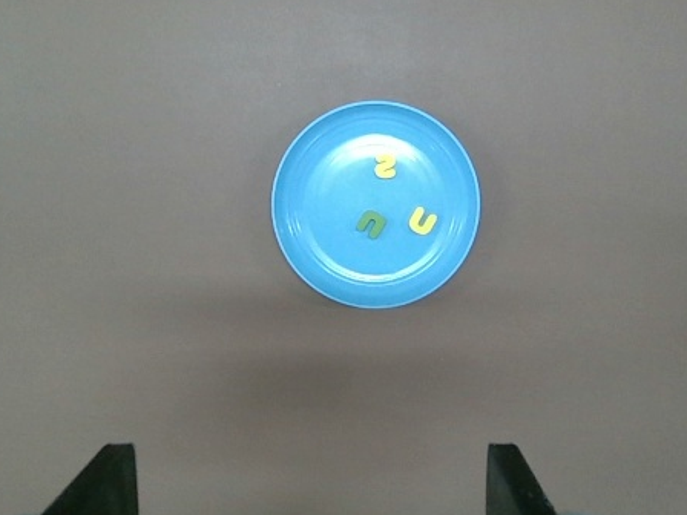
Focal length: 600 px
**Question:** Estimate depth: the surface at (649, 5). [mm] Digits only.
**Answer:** 553

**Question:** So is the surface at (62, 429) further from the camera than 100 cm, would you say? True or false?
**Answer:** false

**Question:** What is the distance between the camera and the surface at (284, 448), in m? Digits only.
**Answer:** 0.628

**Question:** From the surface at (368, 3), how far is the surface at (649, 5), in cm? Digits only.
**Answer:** 27.0

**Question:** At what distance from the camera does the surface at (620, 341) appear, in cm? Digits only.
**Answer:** 60.9

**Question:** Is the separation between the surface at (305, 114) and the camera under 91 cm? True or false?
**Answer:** true

